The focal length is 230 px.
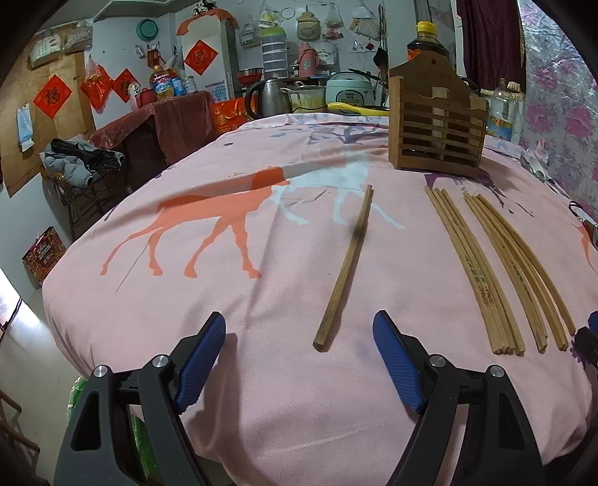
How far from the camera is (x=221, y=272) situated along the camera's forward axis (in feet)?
0.520

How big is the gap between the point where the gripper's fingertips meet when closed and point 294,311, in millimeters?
3

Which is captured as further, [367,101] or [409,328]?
[367,101]

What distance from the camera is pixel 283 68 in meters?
1.633

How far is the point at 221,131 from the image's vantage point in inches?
71.46

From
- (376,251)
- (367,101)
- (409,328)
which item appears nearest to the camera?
(409,328)

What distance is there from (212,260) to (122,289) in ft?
0.282

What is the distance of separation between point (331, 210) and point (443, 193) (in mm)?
147

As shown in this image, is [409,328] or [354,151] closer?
[409,328]

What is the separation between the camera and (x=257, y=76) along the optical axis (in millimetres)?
1636

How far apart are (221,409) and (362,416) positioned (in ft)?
0.213

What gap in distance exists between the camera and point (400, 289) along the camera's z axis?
13.6cm

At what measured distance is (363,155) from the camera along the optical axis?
0.319m

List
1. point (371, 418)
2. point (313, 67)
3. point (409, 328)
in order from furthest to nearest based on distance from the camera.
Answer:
1. point (313, 67)
2. point (409, 328)
3. point (371, 418)

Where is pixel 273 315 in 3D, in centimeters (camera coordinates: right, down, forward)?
(-1.5, 3.5, 12.9)

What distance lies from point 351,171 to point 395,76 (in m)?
0.155

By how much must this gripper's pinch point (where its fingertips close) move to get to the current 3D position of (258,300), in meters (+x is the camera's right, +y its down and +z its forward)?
(-0.025, -0.006, 0.007)

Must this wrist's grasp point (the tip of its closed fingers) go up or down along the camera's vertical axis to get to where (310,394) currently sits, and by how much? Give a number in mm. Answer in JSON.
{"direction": "down", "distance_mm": 30}

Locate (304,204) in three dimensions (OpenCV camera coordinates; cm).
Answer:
(0.4, -5.0, 22.4)

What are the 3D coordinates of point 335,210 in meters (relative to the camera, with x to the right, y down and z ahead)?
(0.033, -0.042, 0.212)

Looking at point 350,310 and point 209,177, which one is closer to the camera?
point 350,310

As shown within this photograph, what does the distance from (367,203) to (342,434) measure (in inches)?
7.79

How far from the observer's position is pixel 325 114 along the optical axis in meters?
0.565

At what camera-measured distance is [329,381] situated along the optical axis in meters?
0.097

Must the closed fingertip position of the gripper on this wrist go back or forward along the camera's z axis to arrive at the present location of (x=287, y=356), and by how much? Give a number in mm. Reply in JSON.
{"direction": "back", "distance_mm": 22}

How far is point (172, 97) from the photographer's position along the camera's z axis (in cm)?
124.1

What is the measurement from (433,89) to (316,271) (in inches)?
12.83
